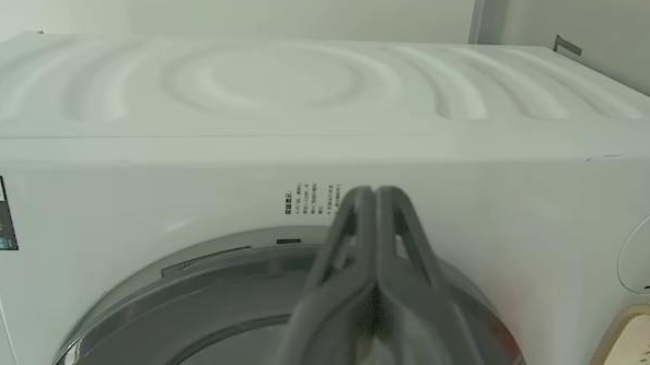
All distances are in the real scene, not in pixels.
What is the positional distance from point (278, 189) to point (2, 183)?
0.22 m

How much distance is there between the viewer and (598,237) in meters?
0.47

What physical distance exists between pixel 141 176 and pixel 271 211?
0.11m

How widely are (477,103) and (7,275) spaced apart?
0.47 m

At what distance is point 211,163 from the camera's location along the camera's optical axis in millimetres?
436

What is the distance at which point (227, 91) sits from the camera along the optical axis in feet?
1.90

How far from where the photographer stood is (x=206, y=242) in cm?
46.5

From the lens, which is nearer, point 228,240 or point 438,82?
point 228,240

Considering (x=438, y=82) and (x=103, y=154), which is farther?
(x=438, y=82)

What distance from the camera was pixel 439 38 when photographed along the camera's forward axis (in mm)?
1021

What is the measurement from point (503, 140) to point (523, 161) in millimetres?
35

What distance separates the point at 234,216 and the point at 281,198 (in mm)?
44

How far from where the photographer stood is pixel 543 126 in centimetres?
50.7

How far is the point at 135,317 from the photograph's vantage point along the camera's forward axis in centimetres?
44.9

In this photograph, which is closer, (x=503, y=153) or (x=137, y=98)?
(x=503, y=153)

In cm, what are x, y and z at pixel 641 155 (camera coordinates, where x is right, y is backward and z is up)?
(27.7, -45.1, 2.4)

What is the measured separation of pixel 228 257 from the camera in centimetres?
45.4

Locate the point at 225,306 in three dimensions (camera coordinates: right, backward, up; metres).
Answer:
(-0.085, -0.459, -0.106)

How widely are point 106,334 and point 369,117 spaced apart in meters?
0.30

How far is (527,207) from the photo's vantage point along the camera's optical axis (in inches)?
18.06

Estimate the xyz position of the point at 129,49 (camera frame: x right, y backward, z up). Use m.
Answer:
(-0.247, -0.695, 0.168)
